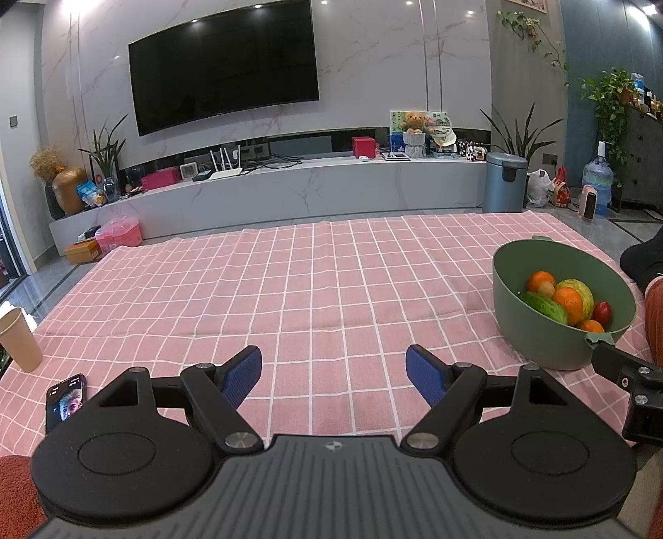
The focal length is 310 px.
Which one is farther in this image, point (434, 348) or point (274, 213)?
point (274, 213)

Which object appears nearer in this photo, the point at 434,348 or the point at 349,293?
the point at 434,348

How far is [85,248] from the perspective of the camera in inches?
63.52

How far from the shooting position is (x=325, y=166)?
1.69 m

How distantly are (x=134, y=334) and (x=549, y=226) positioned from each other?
0.84 meters

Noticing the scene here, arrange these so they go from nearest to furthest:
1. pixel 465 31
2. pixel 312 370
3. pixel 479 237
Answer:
pixel 312 370, pixel 479 237, pixel 465 31

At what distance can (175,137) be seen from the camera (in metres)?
1.75

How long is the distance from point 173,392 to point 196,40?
81.93 inches

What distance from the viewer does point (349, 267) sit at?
1.638ft

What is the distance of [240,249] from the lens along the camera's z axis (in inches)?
23.29

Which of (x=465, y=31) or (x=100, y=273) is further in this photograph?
(x=465, y=31)

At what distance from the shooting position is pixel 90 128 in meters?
1.57

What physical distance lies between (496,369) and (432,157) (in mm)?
1785

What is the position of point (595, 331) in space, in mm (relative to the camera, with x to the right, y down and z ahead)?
(290, 59, 245)

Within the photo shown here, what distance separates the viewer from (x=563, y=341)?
226 millimetres

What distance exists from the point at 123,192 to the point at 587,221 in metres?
3.37

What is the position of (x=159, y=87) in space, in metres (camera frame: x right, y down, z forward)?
(-1.097, -1.208, 1.460)

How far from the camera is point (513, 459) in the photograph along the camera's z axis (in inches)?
1.92

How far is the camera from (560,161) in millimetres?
1905

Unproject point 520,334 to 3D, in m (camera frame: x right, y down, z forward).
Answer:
(0.193, 0.058, 0.273)

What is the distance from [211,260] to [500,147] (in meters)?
2.03

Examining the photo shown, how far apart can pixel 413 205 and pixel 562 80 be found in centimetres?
173.0

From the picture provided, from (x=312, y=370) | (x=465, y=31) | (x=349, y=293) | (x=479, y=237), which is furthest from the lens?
(x=465, y=31)
